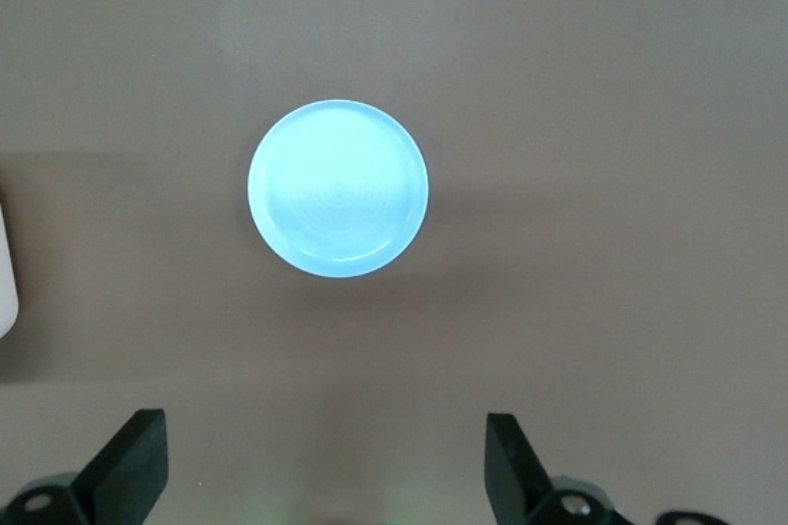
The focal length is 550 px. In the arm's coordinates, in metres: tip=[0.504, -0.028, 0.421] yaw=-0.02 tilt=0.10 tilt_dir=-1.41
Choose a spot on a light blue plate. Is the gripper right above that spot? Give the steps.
Light blue plate: pixel (338, 175)
Going straight down, the gripper lands at: (346, 201)
Error right in the image ≈ -0.008 m
Error up in the image ≈ 0.028 m
Image right, in the arm's axes = (cos(yaw), sin(yaw)) = (cos(-0.02), sin(-0.02)) = (1.000, -0.020)
Image up, in the arm's axes = (-sin(yaw), cos(yaw)) = (0.020, 1.000)
Move = error right · image right + error up · image up = -0.008 · (1.000, -0.020) + 0.028 · (0.020, 1.000) = (-0.007, 0.028) m
New position = tip + move = (0.504, -0.028) + (-0.007, 0.028) = (0.497, 0.000) m
Distance to move = √((-0.007)² + 0.028²) = 0.029 m
Lined up (within 0.02 m)? 0.029 ≥ 0.02, so no
